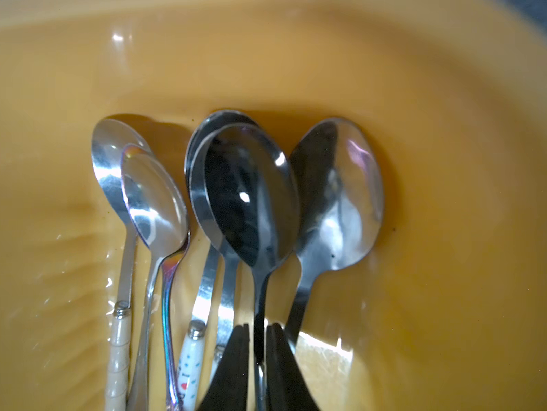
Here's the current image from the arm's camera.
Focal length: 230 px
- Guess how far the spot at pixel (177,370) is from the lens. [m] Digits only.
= 0.118
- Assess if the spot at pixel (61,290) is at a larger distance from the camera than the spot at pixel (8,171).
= yes
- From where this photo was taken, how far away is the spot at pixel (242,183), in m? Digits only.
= 0.074
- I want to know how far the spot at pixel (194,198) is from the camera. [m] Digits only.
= 0.083
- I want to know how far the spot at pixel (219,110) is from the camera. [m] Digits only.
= 0.082
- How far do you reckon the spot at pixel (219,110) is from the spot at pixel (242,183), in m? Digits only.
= 0.028
